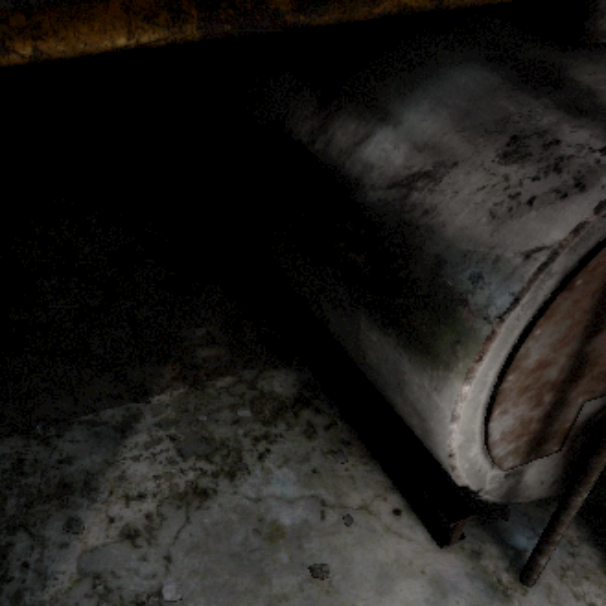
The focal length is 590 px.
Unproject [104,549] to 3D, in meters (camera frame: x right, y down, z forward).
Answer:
(-1.76, 2.17, 4.96)

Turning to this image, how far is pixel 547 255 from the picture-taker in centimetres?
359

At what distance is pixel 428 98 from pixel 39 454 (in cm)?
485

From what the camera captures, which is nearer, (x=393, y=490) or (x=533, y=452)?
(x=533, y=452)

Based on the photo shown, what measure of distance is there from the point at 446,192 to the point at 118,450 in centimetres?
397

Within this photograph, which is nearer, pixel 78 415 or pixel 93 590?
pixel 93 590

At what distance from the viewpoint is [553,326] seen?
394cm

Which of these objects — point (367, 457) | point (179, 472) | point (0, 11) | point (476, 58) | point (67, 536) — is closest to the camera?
point (0, 11)

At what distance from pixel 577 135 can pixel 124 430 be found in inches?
187

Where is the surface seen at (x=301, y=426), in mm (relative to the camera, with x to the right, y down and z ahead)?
(-66, 1299, 6306)

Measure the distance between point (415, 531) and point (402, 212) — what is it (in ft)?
9.44

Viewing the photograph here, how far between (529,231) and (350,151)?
1.75 meters

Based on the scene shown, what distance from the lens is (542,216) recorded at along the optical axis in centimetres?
369

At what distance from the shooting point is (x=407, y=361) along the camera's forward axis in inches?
176

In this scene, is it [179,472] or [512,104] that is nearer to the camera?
[512,104]

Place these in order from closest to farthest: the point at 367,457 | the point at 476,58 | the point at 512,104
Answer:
the point at 512,104 < the point at 476,58 < the point at 367,457

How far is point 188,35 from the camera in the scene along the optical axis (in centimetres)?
150

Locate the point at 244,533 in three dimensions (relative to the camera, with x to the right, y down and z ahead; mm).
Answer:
(-557, 2052, 5255)

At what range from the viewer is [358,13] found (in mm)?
1705

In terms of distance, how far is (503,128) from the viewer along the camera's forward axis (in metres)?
4.12

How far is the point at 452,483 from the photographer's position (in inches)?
233

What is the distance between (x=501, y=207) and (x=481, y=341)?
834 mm

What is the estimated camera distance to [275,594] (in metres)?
4.86
